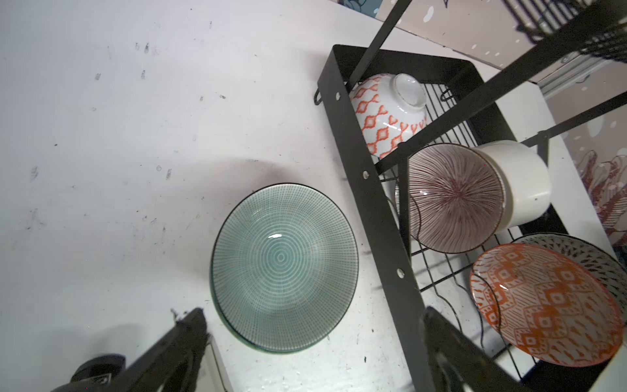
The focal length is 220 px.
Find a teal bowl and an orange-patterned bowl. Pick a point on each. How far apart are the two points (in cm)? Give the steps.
Teal bowl: pixel (284, 270), depth ~ 20.4 cm
Orange-patterned bowl: pixel (540, 300), depth ~ 26.1 cm
Difference across the image ~ 30.2 cm
Depth difference = 26.1 - 20.4 = 5.7 cm
Total distance = sqrt(difference across the image**2 + depth difference**2) = sqrt(30.2**2 + 5.7**2) = 30.7 cm
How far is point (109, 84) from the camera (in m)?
0.231
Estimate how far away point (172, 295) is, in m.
0.191
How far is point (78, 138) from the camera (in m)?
0.206
